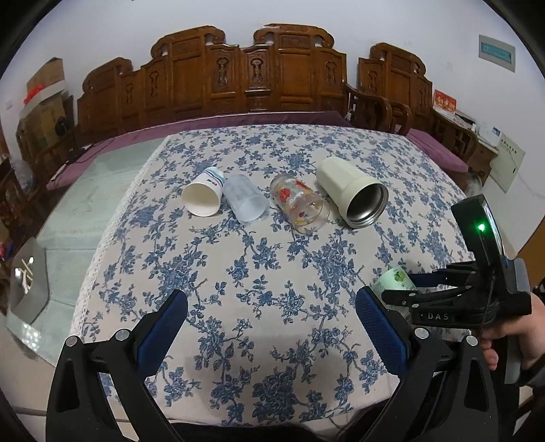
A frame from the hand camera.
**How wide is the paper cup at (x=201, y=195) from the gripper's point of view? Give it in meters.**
Around 0.089 meters across.

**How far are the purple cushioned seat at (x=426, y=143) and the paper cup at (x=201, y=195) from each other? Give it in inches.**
That's roughly 52.6 inches.

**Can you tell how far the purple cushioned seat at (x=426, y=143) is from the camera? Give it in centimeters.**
Its depth is about 95.6 centimeters.

